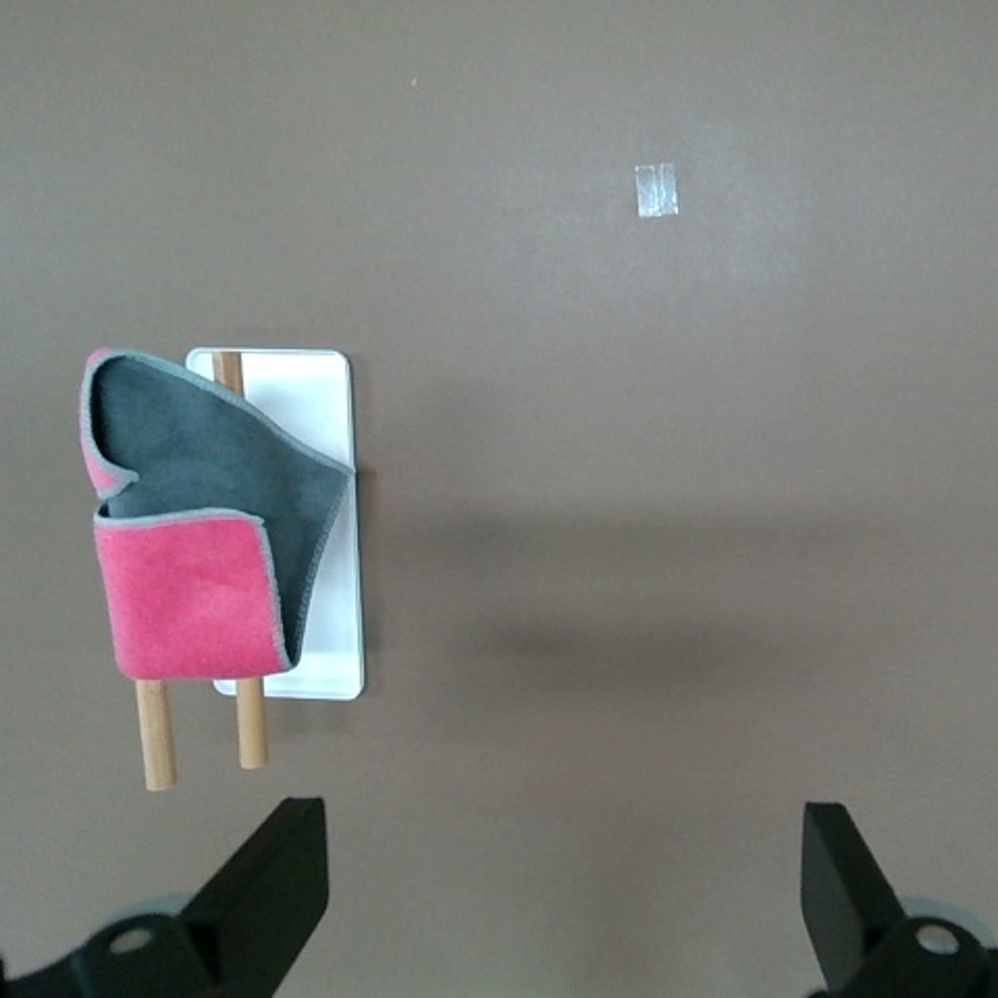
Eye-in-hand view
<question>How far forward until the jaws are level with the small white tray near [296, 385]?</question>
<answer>373 mm.</answer>
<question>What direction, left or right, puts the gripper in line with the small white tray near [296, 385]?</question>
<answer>Left.</answer>
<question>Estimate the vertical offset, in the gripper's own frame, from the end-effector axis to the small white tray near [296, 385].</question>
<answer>110 mm up.</answer>
